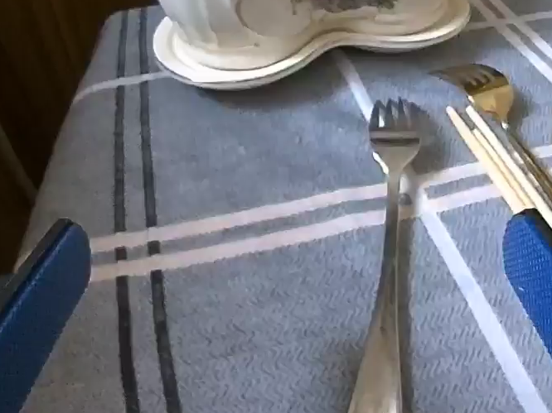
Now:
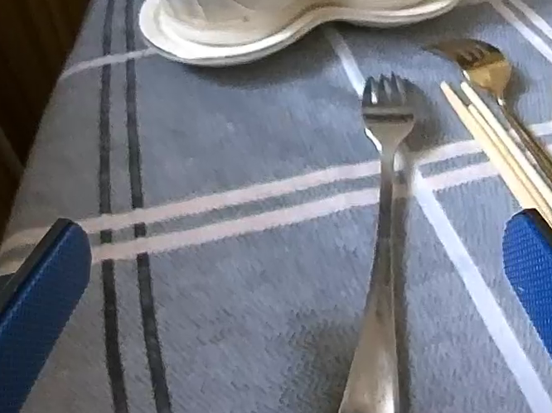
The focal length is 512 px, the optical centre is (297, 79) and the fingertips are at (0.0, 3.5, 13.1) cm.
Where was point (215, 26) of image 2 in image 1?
[227, 51]
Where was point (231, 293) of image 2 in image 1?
[242, 310]
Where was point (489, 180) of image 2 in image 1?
[492, 201]
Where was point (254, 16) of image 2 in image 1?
[266, 42]
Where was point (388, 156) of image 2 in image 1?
[394, 179]
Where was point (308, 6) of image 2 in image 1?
[318, 32]
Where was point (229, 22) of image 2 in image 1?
[241, 48]
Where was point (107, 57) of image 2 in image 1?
[120, 79]
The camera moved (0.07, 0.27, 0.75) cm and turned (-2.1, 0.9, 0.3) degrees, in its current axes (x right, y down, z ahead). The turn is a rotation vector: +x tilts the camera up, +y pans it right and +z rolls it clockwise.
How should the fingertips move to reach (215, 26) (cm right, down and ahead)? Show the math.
In image 1: (227, 51)
Lens distortion: small
Corrected for the turn = (227, 51) rotated by (2.1, -0.9, -0.3) degrees = (218, 32)
Shift in y = 32 - 26 = 6 px, too small to triangulate
Depth ≈ 24.5 cm
Right of the camera = (x - centre x) * depth / focal length = (215 - 297) * 24.5 / 512 = -3.9 cm
Down from the camera = (y - centre y) * depth / focal length = (26 - 79) * 24.5 / 512 = -2.5 cm
From the fingertips = (right, down, depth) - fingertips = (-3.9, -2.5, 24.5) - (0.0, 3.5, 13.1) = (-3.9, -6.0, 11.4) cm
Is that point where the fingertips would close? no
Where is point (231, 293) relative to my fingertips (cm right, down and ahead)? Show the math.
In image 1: (242, 310)
Lens distortion: too large to triangulate
Depth ≈ 17.0 cm
Right of the camera ≈ -2.3 cm
Down from the camera ≈ 7.7 cm
From the fingertips = (right, down, depth) - fingertips = (-2.3, 7.7, 17.0) - (0.0, 3.5, 13.1) = (-2.3, 4.2, 3.9) cm
Is that point where the fingertips would close? no
